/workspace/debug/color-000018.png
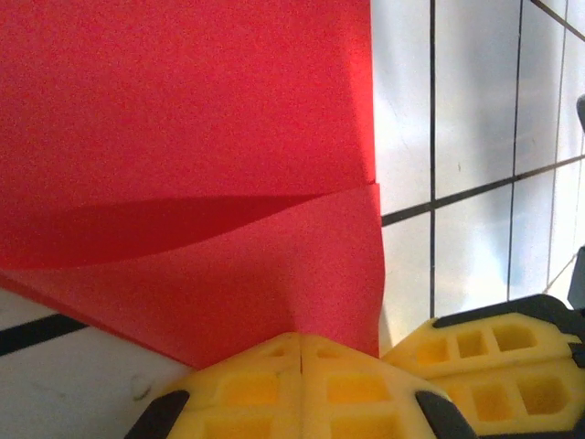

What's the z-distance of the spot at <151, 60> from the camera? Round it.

0.06 m

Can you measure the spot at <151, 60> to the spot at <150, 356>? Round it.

0.06 m

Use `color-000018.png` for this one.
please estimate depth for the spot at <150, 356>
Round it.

0.07 m

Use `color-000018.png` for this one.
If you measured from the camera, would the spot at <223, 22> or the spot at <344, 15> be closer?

The spot at <223, 22>

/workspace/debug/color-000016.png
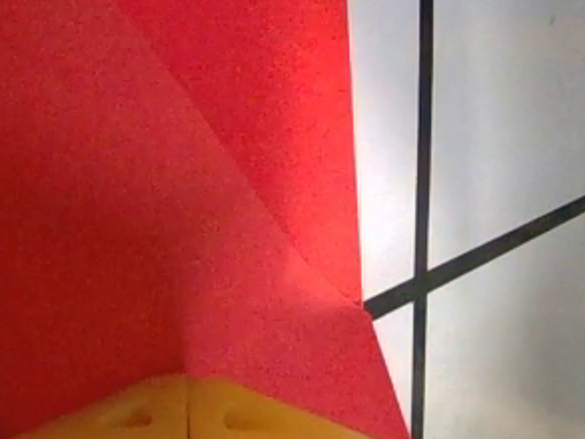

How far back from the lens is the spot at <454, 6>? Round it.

0.13 m

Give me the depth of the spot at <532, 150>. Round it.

0.16 m

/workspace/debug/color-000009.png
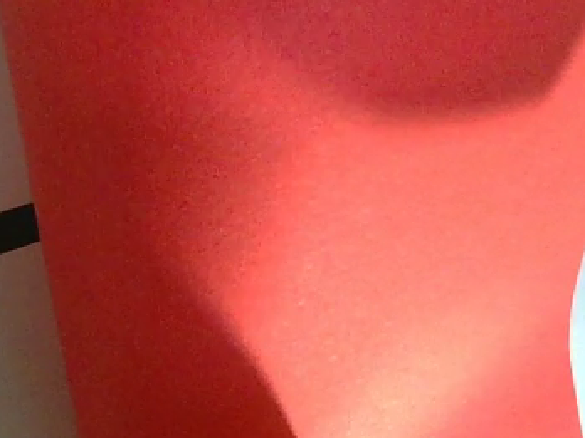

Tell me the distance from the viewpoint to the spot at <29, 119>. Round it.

0.07 m

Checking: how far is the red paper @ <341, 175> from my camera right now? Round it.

0.09 m

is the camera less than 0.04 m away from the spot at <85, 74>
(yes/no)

No

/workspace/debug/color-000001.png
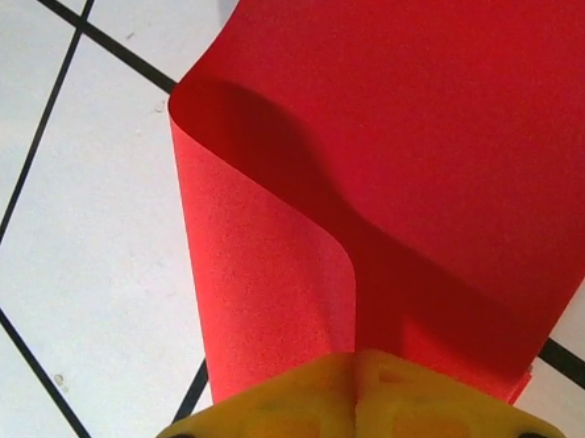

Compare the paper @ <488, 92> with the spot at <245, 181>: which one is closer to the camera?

The paper @ <488, 92>

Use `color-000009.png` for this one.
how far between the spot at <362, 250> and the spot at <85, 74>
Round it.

0.05 m

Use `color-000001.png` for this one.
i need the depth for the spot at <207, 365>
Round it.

0.12 m

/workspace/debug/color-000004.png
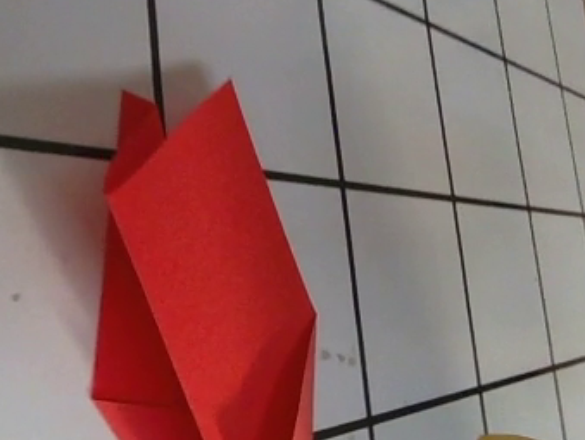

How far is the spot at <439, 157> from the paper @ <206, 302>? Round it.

0.21 m

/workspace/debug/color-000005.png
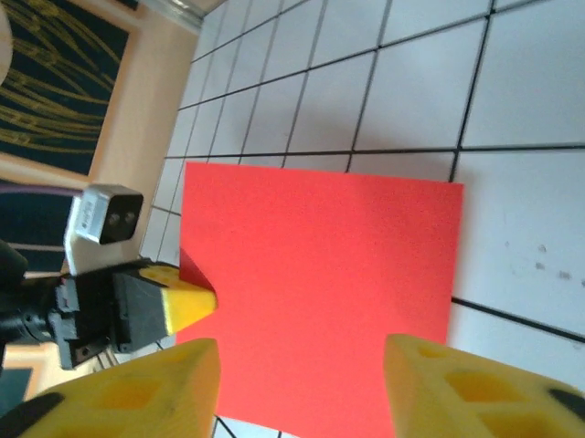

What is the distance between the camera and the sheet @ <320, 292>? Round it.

0.24 m

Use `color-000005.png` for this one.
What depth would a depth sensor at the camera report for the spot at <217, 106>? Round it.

0.58 m

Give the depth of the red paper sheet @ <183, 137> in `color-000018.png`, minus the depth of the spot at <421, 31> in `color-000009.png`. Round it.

-0.03 m

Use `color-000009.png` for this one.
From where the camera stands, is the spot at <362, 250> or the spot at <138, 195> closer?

The spot at <138, 195>

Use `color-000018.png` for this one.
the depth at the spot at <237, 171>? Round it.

0.08 m

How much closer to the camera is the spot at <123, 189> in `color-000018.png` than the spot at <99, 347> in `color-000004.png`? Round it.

0.13 m

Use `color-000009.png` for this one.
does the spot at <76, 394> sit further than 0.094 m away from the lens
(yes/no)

No

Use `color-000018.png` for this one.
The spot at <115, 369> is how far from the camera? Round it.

0.07 m

